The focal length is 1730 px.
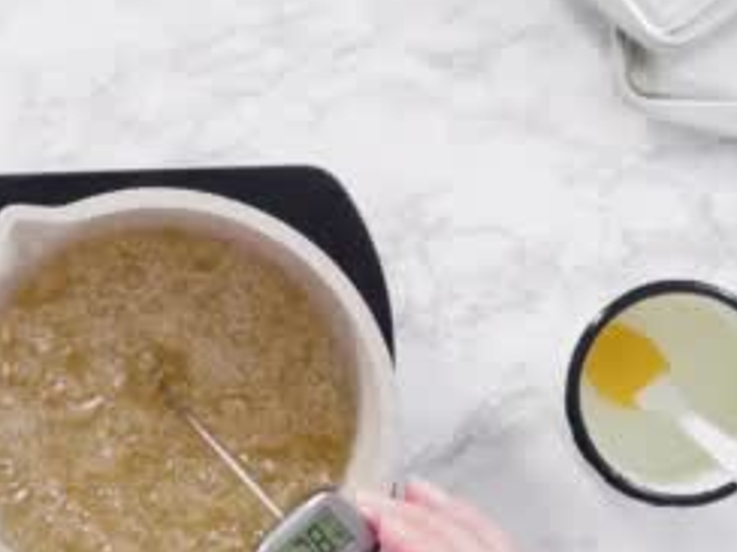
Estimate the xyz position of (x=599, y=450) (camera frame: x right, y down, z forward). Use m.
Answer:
(0.12, 0.09, 0.92)

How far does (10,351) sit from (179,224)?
10 cm

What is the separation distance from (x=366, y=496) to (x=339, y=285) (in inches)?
3.9

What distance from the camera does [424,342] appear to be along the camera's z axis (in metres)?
0.94

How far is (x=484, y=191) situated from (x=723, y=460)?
19 cm

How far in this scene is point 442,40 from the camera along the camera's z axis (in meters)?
0.94

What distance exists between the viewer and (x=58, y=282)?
32.5 inches

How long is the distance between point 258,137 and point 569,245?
179 millimetres

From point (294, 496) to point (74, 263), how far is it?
6.1 inches

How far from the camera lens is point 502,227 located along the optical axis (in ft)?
3.11

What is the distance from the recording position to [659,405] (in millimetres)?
927

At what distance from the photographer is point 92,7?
36.3 inches

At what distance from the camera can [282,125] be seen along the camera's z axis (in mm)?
932

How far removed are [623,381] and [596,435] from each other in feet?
0.11

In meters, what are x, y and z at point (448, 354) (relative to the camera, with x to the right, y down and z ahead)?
(0.04, 0.04, 0.94)

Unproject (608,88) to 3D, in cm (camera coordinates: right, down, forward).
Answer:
(13, -10, 95)

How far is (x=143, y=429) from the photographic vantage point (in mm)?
833

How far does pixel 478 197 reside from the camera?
946mm
